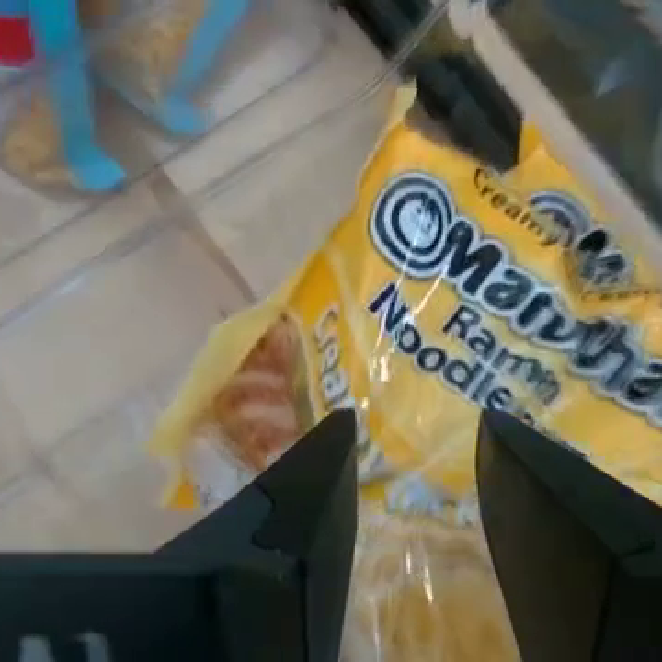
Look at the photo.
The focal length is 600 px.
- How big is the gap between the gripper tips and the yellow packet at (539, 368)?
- ~4.2 centimeters
